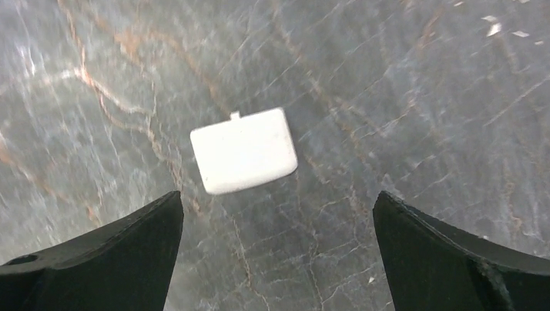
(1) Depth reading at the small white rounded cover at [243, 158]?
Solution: 16.8 cm
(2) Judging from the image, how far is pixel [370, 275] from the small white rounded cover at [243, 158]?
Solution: 10.0 cm
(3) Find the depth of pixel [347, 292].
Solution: 18.9 cm
